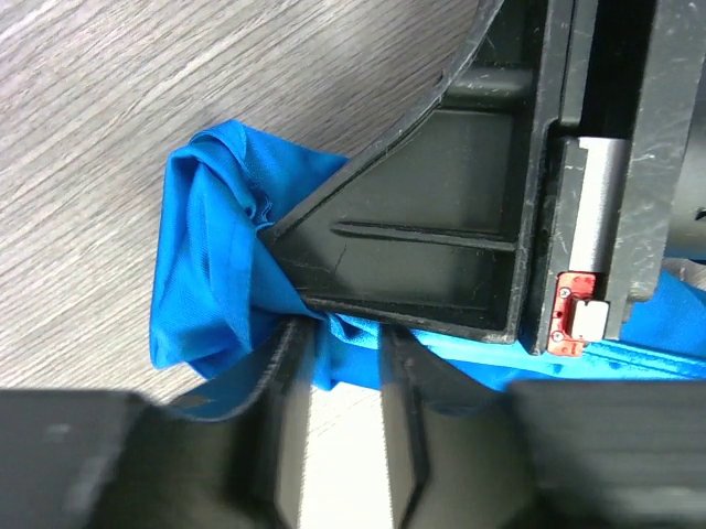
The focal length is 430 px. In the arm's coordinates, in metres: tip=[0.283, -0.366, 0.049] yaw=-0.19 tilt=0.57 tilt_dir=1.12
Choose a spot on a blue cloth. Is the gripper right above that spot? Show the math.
Blue cloth: at (222, 294)
Going straight down, the gripper lands at: (331, 284)
Gap right in the image ≈ -0.036 m
Gap up in the image ≈ 0.022 m, after correcting for the viewing angle (in raw pixels, the point is below the landing spot)
Image right, in the arm's axes = (cos(yaw), sin(yaw)) = (cos(-0.19), sin(-0.19)) = (0.982, -0.189)
Image up, in the arm's axes = (-sin(yaw), cos(yaw)) = (0.189, 0.982)
Move = gap right × image right + gap up × image up = -0.036 × (0.982, -0.189) + 0.022 × (0.189, 0.982) = (-0.031, 0.028) m
Goal = tip + move = (0.283, -0.366) + (-0.031, 0.028) = (0.252, -0.338) m
Length of the move = √((-0.031)² + 0.028²) = 0.042 m
Lined up (within 0.02 m)? 0.042 ≥ 0.02, so no
